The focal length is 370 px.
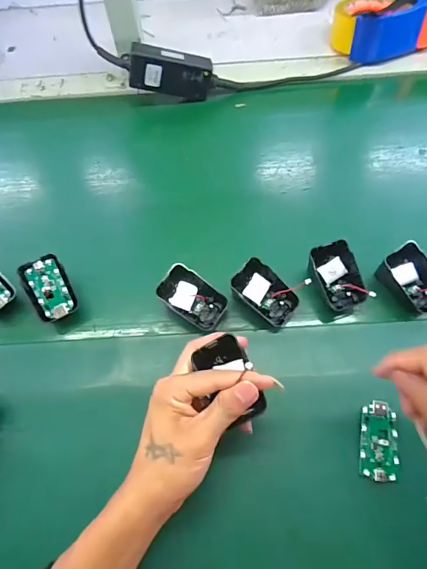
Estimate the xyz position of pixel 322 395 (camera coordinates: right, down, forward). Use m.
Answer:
(0.120, 0.122, 0.409)

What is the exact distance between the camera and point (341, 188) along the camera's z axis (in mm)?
726

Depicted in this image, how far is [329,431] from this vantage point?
39.8 cm

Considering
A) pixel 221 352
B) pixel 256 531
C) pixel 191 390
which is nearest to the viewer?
pixel 191 390

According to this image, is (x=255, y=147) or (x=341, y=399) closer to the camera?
(x=341, y=399)

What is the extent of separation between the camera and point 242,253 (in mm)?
806

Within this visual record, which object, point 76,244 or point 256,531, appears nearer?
point 256,531

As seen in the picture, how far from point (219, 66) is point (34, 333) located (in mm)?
519

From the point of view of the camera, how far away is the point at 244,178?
760mm

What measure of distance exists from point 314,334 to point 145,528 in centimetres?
22.3

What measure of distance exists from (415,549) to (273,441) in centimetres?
15.2

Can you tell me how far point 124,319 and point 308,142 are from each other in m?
0.50

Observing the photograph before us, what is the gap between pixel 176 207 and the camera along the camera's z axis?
0.75 meters

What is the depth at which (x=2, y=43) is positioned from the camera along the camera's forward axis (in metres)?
0.68

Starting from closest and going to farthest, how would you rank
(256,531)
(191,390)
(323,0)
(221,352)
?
(191,390)
(221,352)
(256,531)
(323,0)

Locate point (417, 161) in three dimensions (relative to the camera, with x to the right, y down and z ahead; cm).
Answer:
(26.9, -16.2, 48.9)

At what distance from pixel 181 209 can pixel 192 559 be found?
578 millimetres

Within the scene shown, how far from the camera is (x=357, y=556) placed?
1.148ft

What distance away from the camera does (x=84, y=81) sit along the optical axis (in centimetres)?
59.3

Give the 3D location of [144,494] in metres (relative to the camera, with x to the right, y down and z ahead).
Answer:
(-0.048, 0.145, 0.255)

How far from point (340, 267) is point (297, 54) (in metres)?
0.44

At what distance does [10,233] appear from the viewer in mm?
696

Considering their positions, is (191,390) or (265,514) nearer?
(191,390)
